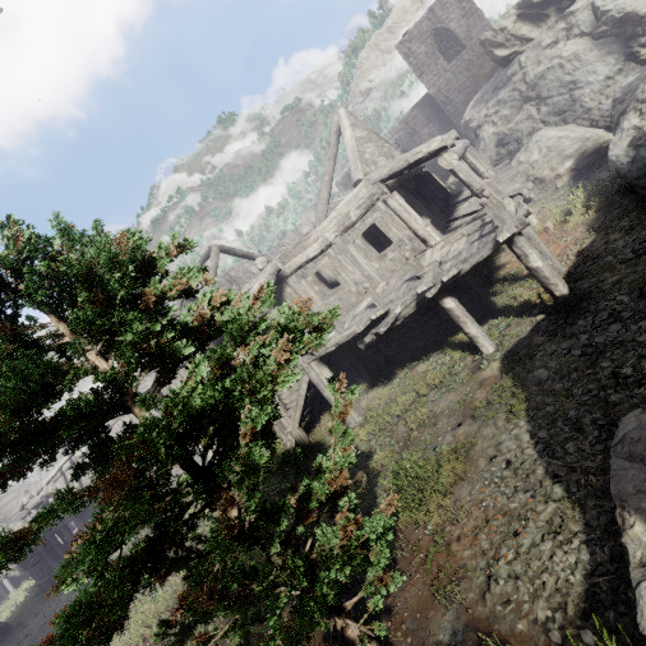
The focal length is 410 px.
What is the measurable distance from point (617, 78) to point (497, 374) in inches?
555

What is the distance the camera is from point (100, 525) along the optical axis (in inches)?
130

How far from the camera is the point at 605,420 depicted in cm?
683

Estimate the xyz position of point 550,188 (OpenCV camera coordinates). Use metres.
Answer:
(9.63, -5.81, 17.58)

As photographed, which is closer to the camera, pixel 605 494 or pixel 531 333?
pixel 605 494

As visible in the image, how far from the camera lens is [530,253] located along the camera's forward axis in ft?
31.7

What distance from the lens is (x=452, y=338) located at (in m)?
13.1

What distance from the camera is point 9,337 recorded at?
445 centimetres

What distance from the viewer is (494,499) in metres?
7.23

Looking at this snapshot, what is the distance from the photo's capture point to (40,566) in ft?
92.2

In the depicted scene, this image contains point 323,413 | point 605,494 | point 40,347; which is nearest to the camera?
point 40,347

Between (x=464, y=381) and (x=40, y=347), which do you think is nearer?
(x=40, y=347)

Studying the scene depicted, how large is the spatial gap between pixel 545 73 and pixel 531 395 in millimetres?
16513

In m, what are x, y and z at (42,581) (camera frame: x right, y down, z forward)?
(-19.17, 17.47, 28.14)

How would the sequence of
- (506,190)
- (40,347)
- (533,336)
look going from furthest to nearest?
(506,190), (533,336), (40,347)

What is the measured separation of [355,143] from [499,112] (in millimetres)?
11398

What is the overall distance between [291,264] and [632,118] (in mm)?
10782

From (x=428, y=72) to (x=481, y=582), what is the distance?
1432 inches

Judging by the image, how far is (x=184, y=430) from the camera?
4126 mm

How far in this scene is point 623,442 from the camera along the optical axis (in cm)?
565

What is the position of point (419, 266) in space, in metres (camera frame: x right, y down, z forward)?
(2.52, -1.56, 10.93)

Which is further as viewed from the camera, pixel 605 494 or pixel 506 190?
pixel 506 190

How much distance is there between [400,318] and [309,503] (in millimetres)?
6984
